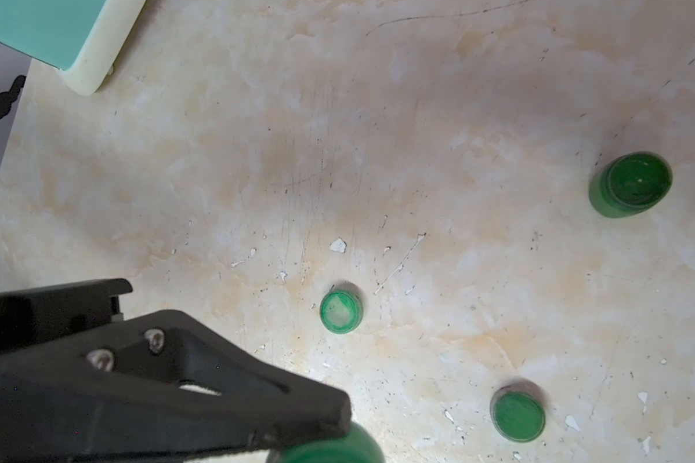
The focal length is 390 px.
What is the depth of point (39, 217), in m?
0.455
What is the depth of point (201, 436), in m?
0.085
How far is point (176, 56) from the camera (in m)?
0.382
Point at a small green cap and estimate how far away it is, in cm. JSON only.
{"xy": [340, 312], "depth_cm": 31.0}
